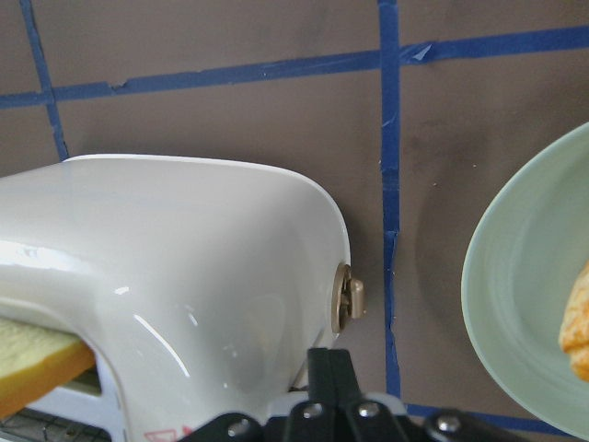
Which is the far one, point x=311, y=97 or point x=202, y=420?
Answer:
Point x=311, y=97.
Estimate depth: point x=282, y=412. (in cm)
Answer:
13.1 centimeters.
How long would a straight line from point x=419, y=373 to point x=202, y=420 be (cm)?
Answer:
19.8 centimeters.
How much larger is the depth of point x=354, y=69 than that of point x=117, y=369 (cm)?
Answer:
10.1 centimeters.
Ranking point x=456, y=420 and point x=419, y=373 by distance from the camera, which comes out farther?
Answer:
Point x=419, y=373.
